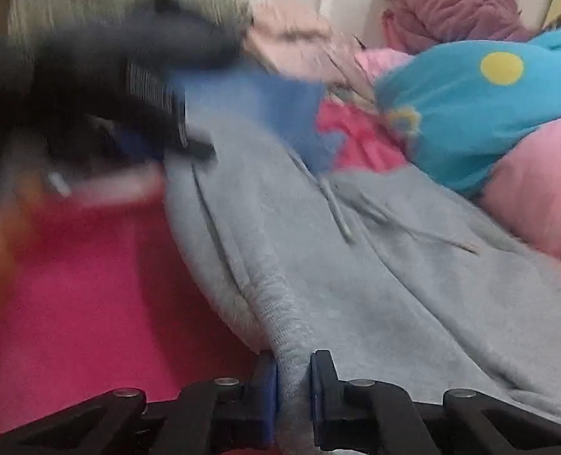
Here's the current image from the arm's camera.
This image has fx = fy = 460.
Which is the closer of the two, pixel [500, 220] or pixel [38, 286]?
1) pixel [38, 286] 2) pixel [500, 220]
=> 1) pixel [38, 286]
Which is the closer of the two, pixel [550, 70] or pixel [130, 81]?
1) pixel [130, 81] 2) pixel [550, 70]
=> 1) pixel [130, 81]
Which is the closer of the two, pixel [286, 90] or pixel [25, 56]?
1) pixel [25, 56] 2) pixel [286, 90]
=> 1) pixel [25, 56]
